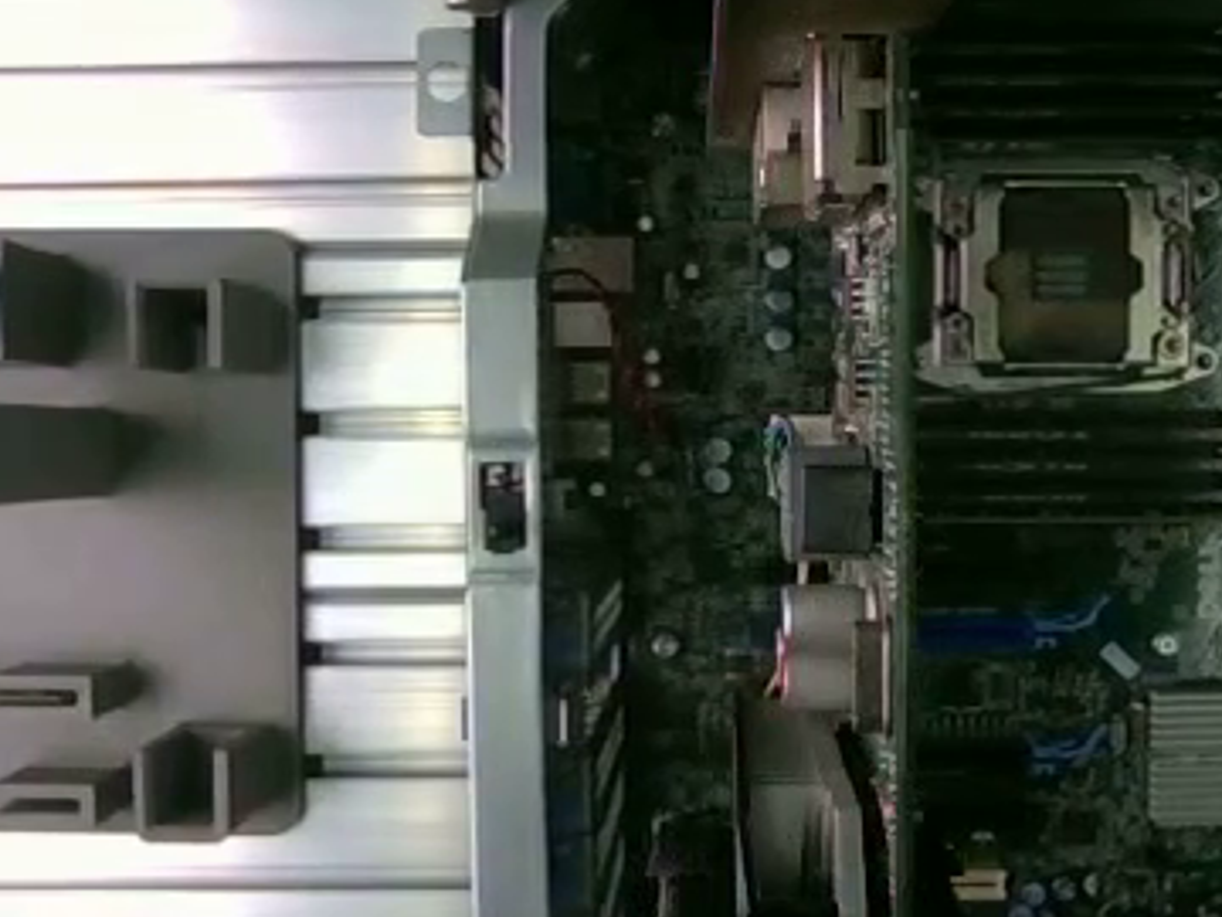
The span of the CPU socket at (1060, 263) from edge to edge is 8.2 cm.
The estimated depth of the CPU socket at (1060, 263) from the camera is 43.2 cm.
